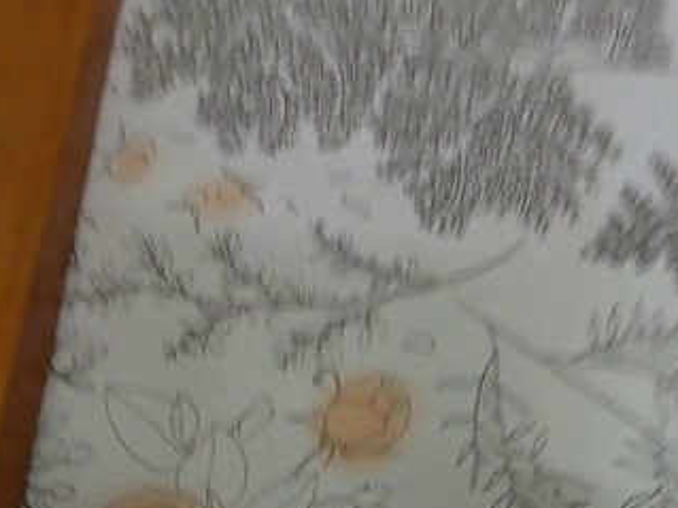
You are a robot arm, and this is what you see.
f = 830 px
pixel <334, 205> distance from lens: 21.0 cm.
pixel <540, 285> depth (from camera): 19.4 cm.
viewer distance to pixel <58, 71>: 22.1 cm.
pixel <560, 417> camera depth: 18.1 cm.
